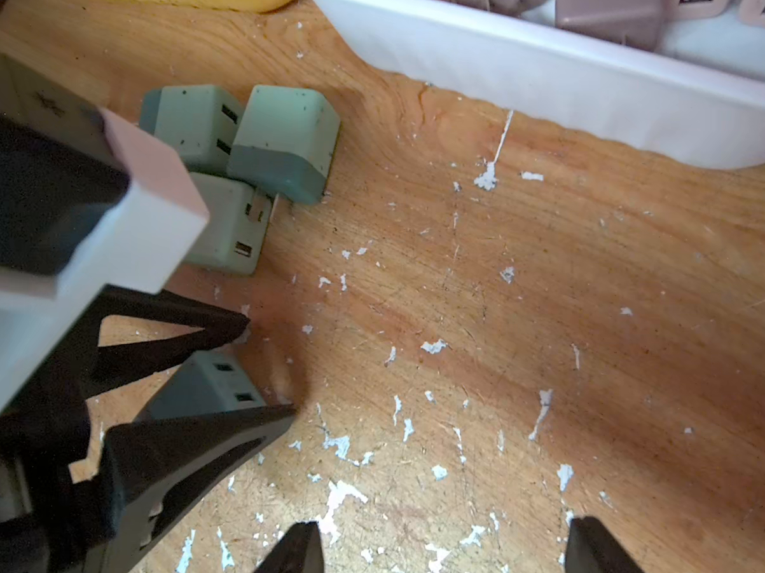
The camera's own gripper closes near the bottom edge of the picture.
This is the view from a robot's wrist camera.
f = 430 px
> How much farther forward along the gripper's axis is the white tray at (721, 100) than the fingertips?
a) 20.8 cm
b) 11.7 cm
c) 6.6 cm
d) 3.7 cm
c)
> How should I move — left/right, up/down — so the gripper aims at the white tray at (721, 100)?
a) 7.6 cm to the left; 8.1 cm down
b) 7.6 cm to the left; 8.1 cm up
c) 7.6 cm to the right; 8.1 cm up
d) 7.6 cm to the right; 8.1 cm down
c)
